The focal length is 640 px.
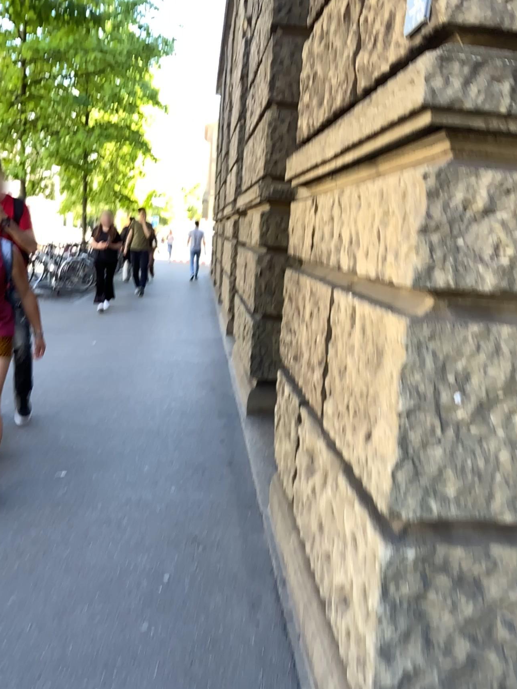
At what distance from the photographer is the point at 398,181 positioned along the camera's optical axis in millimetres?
1395

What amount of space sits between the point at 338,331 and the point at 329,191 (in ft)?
1.81

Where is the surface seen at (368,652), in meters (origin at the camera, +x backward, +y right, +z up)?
(-1.47, 0.26, -0.72)

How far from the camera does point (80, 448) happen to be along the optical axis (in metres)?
4.03

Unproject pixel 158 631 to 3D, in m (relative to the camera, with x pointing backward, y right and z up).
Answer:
(-2.26, -0.35, -1.02)

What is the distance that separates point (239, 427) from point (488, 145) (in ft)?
11.8

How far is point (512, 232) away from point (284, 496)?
182 cm

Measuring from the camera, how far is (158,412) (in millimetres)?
4942

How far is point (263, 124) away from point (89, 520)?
3250 mm

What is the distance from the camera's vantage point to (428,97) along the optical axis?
48.6 inches

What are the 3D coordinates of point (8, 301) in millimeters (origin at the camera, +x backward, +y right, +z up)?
(-3476, -1348, 229)

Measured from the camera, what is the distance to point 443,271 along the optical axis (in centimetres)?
131

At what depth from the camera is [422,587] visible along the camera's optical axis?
1.45m

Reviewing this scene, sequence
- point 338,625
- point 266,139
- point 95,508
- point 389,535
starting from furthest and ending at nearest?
point 266,139, point 95,508, point 338,625, point 389,535

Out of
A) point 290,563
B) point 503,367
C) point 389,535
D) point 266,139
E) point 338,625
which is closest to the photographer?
point 503,367

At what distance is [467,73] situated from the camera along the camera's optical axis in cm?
122

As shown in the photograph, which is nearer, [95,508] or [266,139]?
[95,508]

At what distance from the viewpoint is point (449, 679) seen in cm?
150

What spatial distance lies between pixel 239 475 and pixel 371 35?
2.65m

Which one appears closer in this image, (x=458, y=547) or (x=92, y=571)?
(x=458, y=547)

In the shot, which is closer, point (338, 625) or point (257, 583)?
point (338, 625)

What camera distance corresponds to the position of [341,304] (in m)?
1.92

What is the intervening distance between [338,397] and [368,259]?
47 cm
